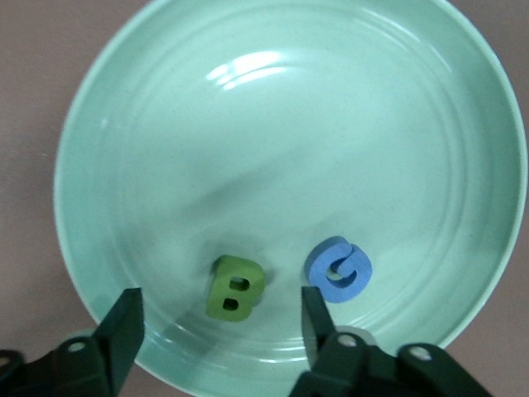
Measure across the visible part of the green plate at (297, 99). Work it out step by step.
Actual size ≈ 19.0 cm
Edges: (60, 239), (515, 99)
Size in the image = √((515 − 60)² + (239 − 99)²) = 476 px
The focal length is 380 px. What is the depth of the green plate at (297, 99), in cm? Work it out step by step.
Depth = focal length × actual size / size in the image = 380 × 19.0 / 476 = 15.2 cm
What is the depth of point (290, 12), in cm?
15.4
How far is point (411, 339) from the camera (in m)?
0.183
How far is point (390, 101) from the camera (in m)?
0.169
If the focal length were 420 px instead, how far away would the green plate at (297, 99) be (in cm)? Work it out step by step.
Depth = focal length × actual size / size in the image = 420 × 19.0 / 476 = 16.8 cm
